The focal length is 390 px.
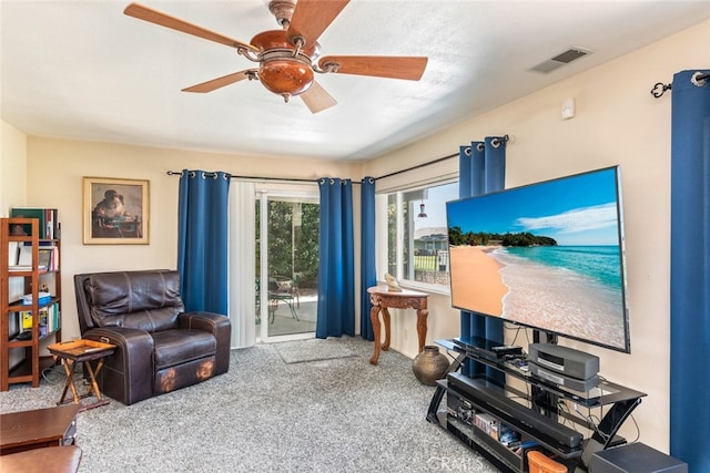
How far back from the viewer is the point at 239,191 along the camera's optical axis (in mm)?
4773

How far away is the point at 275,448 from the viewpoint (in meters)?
2.50

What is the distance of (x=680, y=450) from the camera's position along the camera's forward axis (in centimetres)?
182

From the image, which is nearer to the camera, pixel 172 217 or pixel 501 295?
pixel 501 295

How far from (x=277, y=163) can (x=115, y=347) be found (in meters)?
2.81

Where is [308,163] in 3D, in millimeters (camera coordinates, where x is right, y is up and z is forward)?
(-617, 982, 5227)

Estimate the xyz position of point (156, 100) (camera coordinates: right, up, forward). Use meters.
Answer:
(-1.49, 1.03, 2.93)

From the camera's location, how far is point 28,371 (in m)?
3.62

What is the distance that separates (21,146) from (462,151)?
4242 millimetres

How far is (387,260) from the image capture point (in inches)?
199

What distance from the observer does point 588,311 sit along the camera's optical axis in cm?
198

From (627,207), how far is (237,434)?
9.25 feet

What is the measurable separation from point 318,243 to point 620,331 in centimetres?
377

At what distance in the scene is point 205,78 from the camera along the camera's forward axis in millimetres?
2523

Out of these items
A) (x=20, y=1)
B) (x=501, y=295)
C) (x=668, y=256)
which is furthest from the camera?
(x=501, y=295)

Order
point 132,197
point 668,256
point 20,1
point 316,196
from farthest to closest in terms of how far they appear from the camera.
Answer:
point 316,196, point 132,197, point 668,256, point 20,1

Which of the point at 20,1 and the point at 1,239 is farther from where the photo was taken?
the point at 1,239

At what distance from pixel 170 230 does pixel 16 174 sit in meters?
1.46

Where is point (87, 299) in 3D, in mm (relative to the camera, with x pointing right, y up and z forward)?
(-2483, -586, 3611)

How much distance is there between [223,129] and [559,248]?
121 inches

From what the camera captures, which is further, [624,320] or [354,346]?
[354,346]

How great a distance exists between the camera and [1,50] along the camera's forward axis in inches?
84.7

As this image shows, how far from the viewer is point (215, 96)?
287cm
